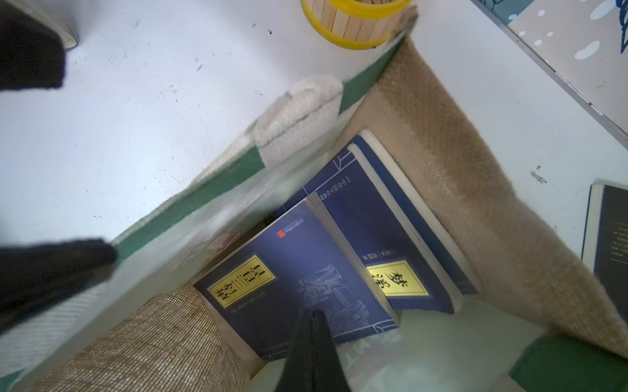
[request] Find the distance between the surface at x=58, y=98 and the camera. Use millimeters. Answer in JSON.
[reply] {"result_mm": 282}
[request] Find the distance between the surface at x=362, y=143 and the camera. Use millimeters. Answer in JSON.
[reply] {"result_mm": 152}
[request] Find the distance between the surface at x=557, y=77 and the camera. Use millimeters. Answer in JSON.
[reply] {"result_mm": 380}
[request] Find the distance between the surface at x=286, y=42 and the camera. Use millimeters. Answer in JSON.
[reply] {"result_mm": 318}
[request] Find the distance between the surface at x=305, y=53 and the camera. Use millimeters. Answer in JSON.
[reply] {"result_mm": 320}
